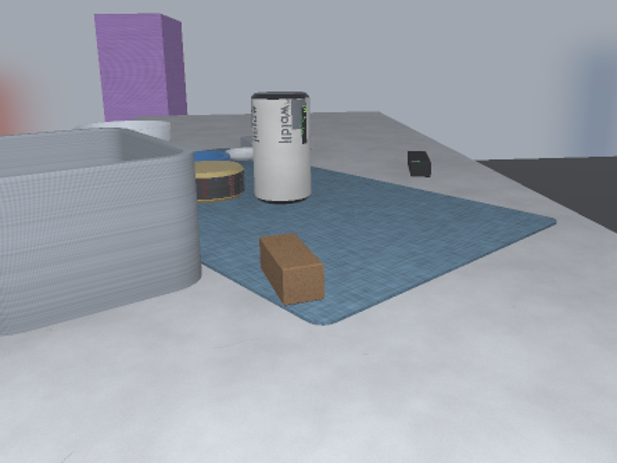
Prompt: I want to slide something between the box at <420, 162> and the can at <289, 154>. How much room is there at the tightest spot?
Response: About 17 centimetres

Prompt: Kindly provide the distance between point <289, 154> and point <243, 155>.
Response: About 28 centimetres

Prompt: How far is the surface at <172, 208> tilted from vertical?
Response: About 0°

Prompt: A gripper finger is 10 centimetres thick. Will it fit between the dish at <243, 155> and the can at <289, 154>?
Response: Yep

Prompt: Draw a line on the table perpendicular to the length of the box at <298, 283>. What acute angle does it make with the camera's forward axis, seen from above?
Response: About 72°

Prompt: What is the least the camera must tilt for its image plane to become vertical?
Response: About 18°

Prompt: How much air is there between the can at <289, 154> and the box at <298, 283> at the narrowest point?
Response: About 18 centimetres

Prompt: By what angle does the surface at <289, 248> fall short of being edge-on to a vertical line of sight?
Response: About 90°

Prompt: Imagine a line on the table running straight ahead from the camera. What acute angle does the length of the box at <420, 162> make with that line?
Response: About 8°

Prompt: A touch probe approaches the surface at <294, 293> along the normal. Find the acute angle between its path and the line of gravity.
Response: About 90°

